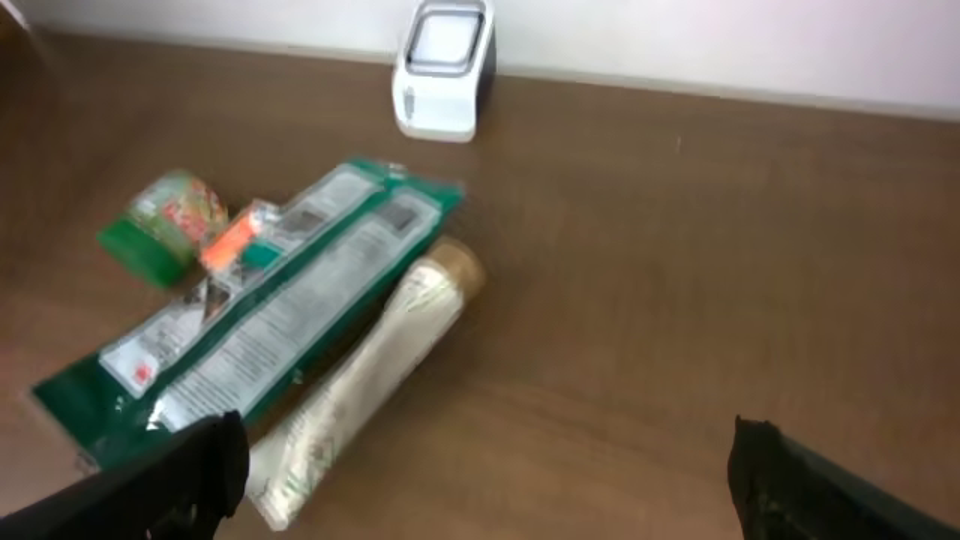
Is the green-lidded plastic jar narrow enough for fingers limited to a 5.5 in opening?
yes
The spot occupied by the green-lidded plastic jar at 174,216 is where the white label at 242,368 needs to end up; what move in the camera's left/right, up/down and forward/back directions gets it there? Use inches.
4.0 in left, 4.2 in up, 3.8 in forward
